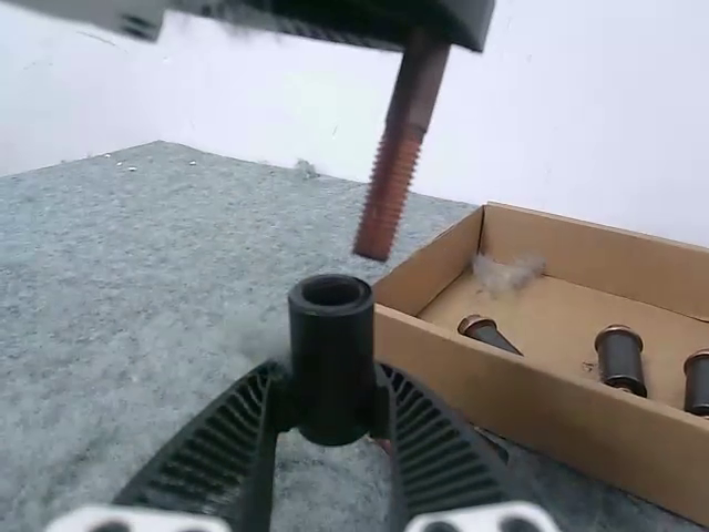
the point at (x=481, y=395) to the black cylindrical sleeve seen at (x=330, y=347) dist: 115 mm
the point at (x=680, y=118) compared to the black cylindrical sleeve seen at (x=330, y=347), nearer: the black cylindrical sleeve seen at (x=330, y=347)
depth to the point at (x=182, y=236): 399 mm
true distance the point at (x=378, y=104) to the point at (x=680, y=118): 251 mm
